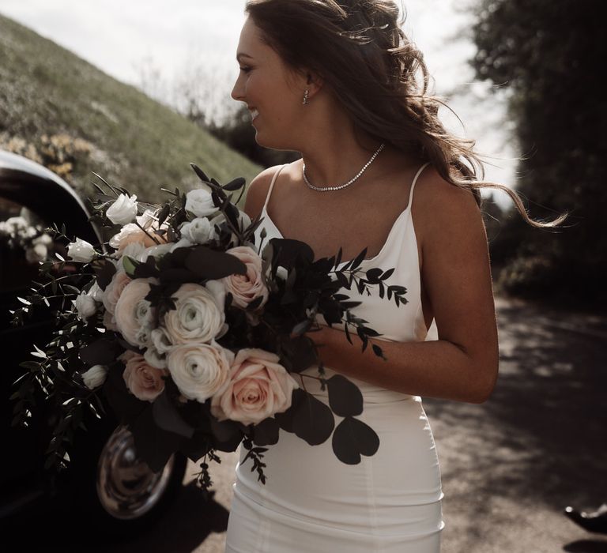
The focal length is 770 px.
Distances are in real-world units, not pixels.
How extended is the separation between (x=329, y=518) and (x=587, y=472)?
4.62m

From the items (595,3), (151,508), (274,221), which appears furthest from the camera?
(595,3)

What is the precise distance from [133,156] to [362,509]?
12.4 m

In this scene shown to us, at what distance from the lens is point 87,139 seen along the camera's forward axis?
13.1 meters

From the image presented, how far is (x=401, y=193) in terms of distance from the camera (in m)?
2.21

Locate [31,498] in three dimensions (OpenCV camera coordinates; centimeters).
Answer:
(-127, 103, 360)

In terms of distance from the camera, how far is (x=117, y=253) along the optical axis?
179cm

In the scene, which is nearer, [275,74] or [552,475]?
[275,74]

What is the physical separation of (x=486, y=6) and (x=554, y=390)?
8.98 meters

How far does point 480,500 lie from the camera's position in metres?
5.32

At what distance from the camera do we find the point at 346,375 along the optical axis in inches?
82.4

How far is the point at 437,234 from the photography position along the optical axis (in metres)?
2.07

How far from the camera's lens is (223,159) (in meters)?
18.6

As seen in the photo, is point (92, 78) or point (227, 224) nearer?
point (227, 224)

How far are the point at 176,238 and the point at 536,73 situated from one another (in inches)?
552

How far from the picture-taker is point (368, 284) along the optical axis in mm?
1875

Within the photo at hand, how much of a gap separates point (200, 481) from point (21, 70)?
1400 cm

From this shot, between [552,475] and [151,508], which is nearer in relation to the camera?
[151,508]

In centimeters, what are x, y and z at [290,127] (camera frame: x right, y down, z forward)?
(-4, -44, 225)

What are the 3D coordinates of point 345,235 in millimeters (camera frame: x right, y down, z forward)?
(124, -120, 2264)

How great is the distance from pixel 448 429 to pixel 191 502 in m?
3.14

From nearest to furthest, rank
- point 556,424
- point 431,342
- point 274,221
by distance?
point 431,342
point 274,221
point 556,424

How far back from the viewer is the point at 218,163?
17.9m
